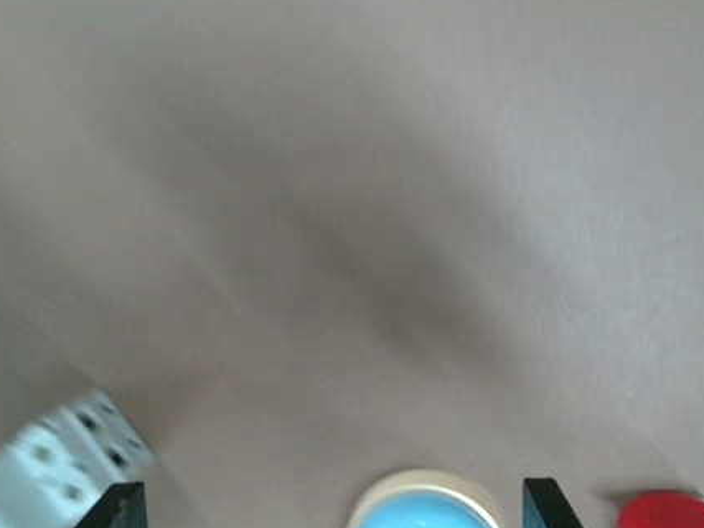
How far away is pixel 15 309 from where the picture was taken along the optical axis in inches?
10.55

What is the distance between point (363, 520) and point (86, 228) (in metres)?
0.157

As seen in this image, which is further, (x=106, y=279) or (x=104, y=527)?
(x=106, y=279)

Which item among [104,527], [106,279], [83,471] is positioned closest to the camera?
[104,527]

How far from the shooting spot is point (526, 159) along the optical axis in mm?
228

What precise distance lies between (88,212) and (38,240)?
0.98 inches

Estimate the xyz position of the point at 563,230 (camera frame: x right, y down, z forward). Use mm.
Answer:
(77, -12, 229)

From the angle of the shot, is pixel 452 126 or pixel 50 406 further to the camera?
pixel 50 406

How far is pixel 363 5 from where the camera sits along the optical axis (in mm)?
231

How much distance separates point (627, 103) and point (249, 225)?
145 mm

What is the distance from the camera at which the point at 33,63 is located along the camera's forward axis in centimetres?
25.4

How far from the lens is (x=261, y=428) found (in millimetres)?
257

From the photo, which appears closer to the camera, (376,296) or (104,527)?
(104,527)

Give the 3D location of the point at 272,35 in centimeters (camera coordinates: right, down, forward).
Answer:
(-2.9, -8.5, 23.8)

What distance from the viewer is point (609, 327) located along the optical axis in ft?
0.756

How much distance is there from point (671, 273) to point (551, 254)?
43 millimetres

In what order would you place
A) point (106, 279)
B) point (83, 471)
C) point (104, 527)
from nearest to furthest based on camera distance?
point (104, 527)
point (83, 471)
point (106, 279)

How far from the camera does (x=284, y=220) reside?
0.245 m

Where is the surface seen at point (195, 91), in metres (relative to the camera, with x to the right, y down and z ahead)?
(-0.060, -0.066, 0.245)

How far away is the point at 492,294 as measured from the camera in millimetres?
236

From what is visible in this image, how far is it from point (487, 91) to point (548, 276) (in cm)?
7.1

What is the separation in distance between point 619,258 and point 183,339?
170 mm

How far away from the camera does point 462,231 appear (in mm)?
235
